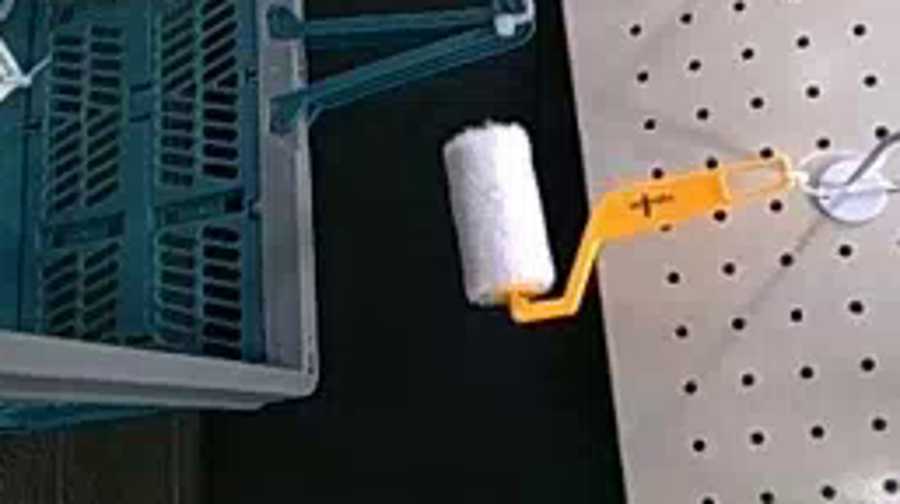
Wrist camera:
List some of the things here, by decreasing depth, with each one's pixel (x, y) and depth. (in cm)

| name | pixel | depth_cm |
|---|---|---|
| white plastic object | [838, 194] | 38.6 |
| yellow-handled tool | [656, 204] | 35.9 |
| paint roller | [488, 169] | 35.1 |

